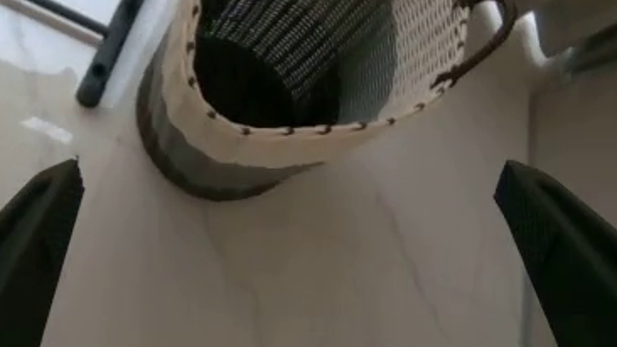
[request] Camera distance of pixel (553, 53)? Report lengths in centimeters.
[reply] Pixel (553, 53) sits 129.0 centimeters from the camera.
[request] How distant is pixel (285, 106) from pixel (36, 138)? Report lengths in centimeters.
[reply] Pixel (36, 138) and pixel (285, 106) are 41.9 centimeters apart.
[request] Estimate depth: pixel (36, 138). Report lengths in centimeters.
[reply] In camera coordinates, pixel (36, 138) has a depth of 80.2 centimeters.
[request] depth of pixel (267, 298)
Report lengths in centimeters.
[reply] Pixel (267, 298) lies at roughly 92.4 centimeters from the camera.
[request] Measure the straight-line distance from pixel (90, 120) to pixel (267, 298). Report lengths in centimeters.
[reply] Taking depth into account, pixel (90, 120) and pixel (267, 298) are 41.8 centimeters apart.
[request] Where along the depth axis is pixel (397, 260), counting from the camera? Report lengths in centimeters.
[reply] The camera depth at pixel (397, 260) is 107.7 centimeters.
[request] How far is pixel (285, 106) from me, looking through this camera? Report lengths in centimeters.
[reply] The depth of pixel (285, 106) is 97.1 centimeters.
